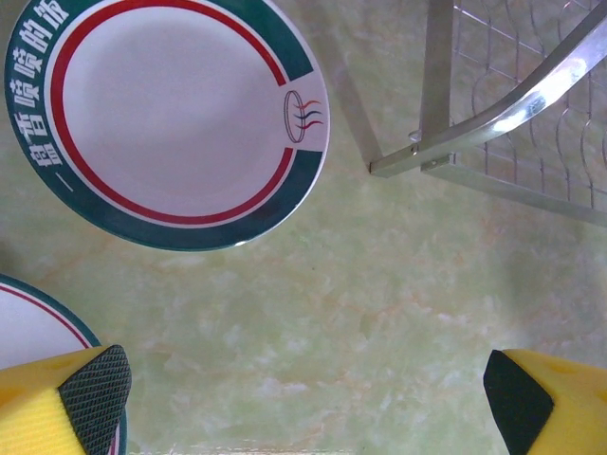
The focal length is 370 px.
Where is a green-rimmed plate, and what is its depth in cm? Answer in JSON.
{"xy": [172, 118], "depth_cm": 25.4}
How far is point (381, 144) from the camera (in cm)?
32.9
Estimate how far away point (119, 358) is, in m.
0.090
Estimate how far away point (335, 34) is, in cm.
32.1
